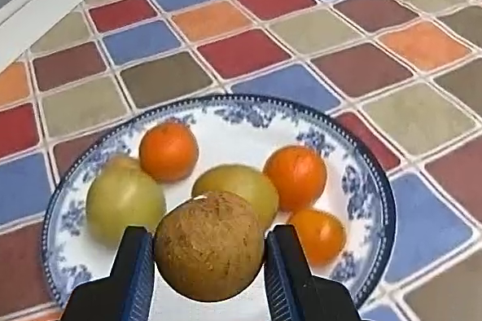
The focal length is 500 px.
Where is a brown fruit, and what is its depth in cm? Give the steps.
Pixel: (212, 237)
Opposite edges: (160, 273), (260, 223)
Apparent size = sqrt((260 - 160)^2 + (273 - 223)^2) = 112 px
Physical size: about 2.7 cm
Depth = focal length * physical size / apparent size = 500 * 2.7 / 112 = 12.1 cm
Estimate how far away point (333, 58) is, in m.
0.432
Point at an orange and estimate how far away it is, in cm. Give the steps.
Pixel: (167, 149)
Opposite edges: (168, 120), (168, 181)
Apparent size = 181 - 120 = 61 px
Physical size: about 4.0 cm
Depth = focal length * physical size / apparent size = 500 * 4.0 / 61 = 32.8 cm
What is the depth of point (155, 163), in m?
0.324
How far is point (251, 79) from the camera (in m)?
0.423
